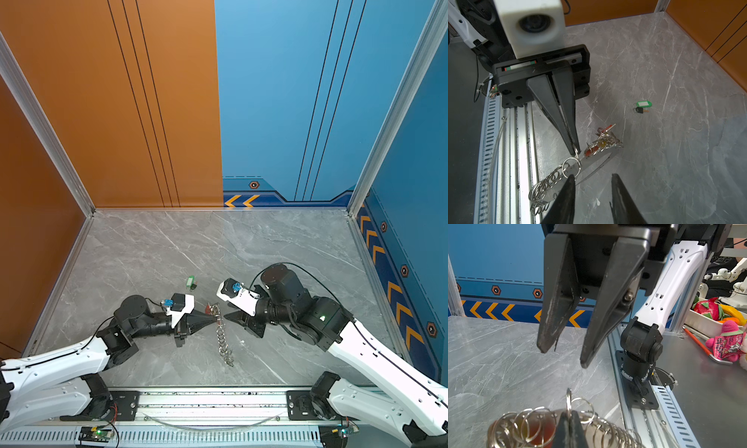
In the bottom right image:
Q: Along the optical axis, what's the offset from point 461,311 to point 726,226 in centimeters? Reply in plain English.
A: Approximately -30.0 cm.
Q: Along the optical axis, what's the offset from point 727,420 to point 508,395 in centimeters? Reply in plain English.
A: Approximately -6.6 cm.
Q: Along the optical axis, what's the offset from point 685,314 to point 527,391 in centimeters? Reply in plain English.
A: Approximately -35.5 cm.
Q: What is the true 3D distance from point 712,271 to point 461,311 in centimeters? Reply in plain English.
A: My estimate is 143.4 cm.
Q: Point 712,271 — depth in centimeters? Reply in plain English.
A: Depth: 106.8 cm.
